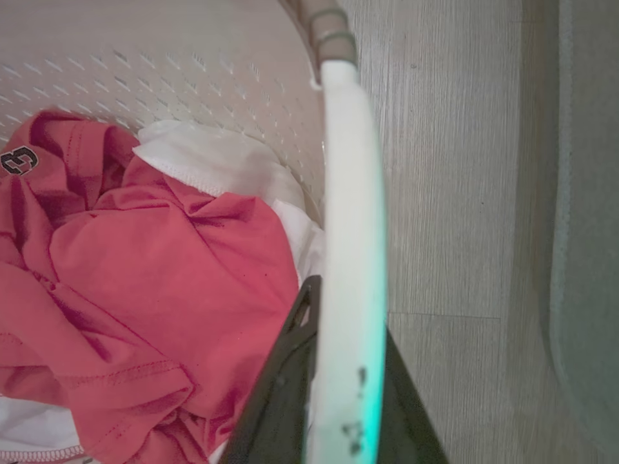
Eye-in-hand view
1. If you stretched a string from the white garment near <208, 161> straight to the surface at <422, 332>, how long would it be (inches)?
roughly 10.5 in
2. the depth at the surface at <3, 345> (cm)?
roughly 15.5 cm
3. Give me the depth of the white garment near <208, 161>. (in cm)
roughly 17.0 cm
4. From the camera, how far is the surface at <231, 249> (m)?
roughly 0.166 m
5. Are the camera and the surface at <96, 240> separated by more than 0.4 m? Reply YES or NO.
NO
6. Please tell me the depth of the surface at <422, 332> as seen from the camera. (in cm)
roughly 32.0 cm
